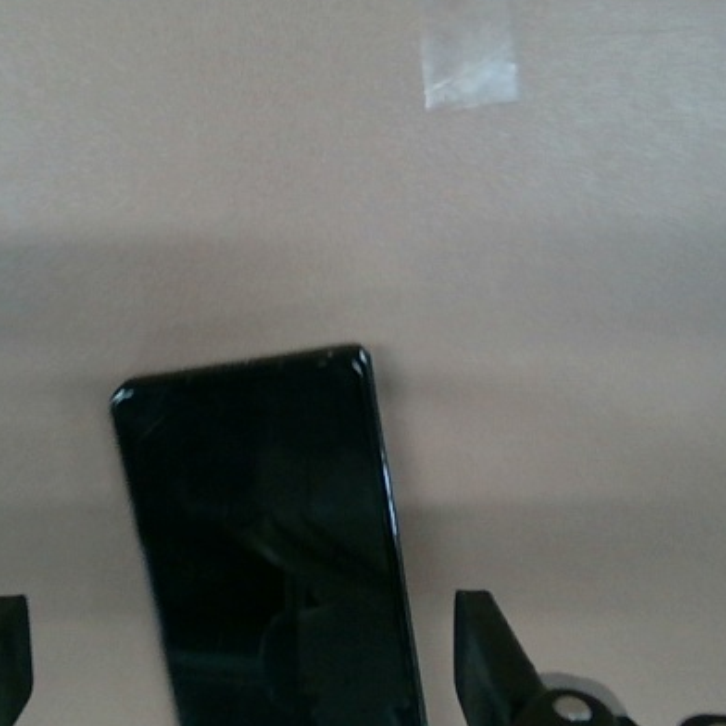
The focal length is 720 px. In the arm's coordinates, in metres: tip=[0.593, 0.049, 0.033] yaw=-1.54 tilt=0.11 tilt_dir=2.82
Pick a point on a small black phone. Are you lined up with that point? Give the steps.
Small black phone: pixel (254, 458)
Where the gripper would land: (257, 542)
Gap right in the image ≈ 0.000 m
Gap up in the image ≈ 0.024 m
Image right, in the arm's axes = (cos(yaw), sin(yaw)) = (cos(-1.54), sin(-1.54)) = (0.031, -1.000)
Image up, in the arm's axes = (-sin(yaw), cos(yaw)) = (1.000, 0.031)
Move = gap right × image right + gap up × image up = 0.000 × (0.031, -1.000) + 0.024 × (1.000, 0.031) = (0.024, 0.001) m
Goal = tip + move = (0.593, 0.049) + (0.024, 0.001) = (0.617, 0.050) m
Distance to move = √(0.024² + 0.001²) = 0.024 m
Lined up (within 0.02 m)? 0.024 ≥ 0.02, so no
